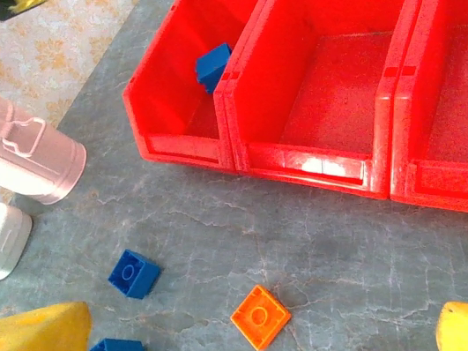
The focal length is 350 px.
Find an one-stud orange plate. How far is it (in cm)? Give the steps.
Location: (261, 316)
Edges: (242, 302), (276, 334)
Size in pixels = √((276 − 242)² + (334 − 302)²) = 47 px
Real size ≈ 3.3 cm
Distance from the camera = focal length × real size ÷ size in pixels = 350 × 3.3 ÷ 47 = 24.6 cm
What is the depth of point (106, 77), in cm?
51.3
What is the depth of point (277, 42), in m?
0.281
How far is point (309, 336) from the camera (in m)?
0.231
